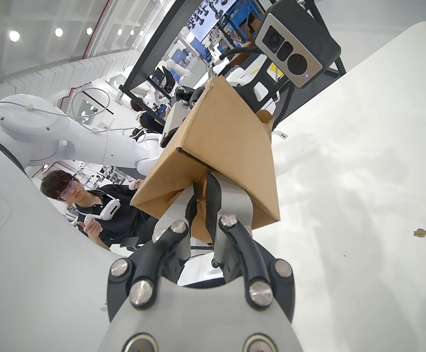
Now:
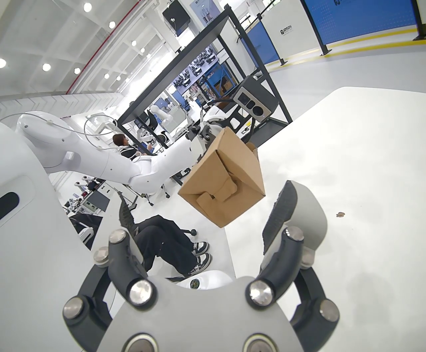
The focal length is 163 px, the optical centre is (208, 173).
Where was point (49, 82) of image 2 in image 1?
[65, 48]
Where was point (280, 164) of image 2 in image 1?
[324, 140]
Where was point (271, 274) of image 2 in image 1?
on the gripper
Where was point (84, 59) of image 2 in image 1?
[95, 16]
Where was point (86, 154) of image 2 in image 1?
[81, 140]
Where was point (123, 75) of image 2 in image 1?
[137, 27]
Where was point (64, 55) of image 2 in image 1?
[73, 15]
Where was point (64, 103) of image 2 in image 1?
[82, 69]
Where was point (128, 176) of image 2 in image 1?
[134, 160]
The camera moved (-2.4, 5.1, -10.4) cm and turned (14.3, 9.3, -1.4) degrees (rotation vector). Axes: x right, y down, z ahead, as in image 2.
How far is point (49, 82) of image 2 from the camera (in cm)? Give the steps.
In image 1: (65, 48)
Lens distortion: too large to triangulate
Depth by eye ≈ 365.8 cm
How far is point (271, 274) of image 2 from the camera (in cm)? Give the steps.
In image 1: it moves with the camera, so can't triangulate
Depth by eye ≈ 6.4 cm
